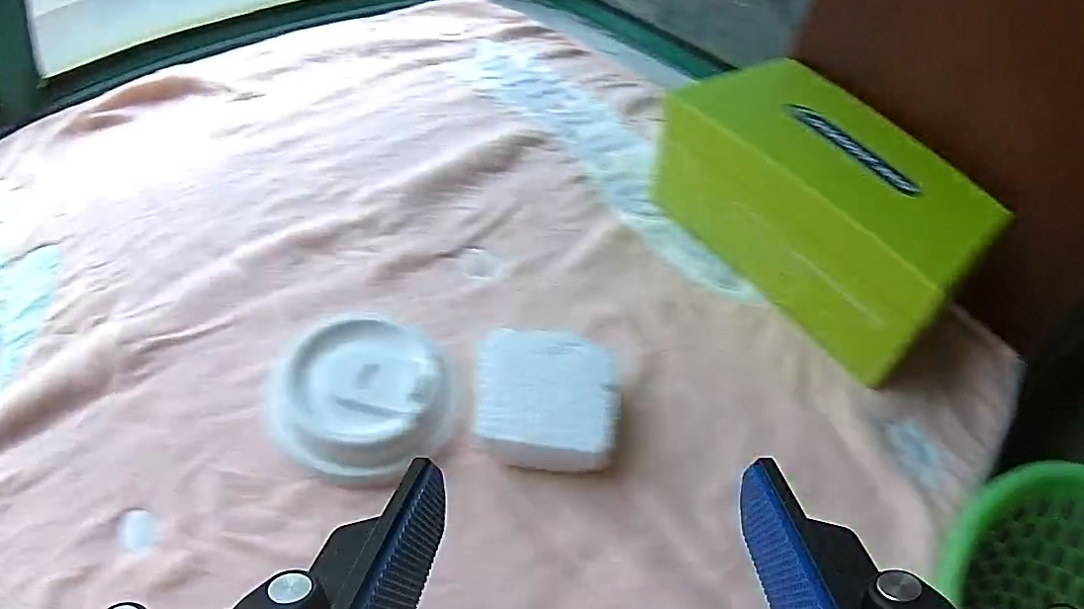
**Question:** between the lime-green box and the white foam block which is further from camera
**Answer:** The lime-green box.

**Question:** would the white foam block be more than 3 cm across
**Answer:** Yep.

**Question:** Which is farther out, the green perforated basket or the white cup lid?
**Answer:** The green perforated basket.

**Question:** distance from the lime-green box at (795, 181) to the green perforated basket at (1053, 530)?
**Answer:** About 28.6 cm.

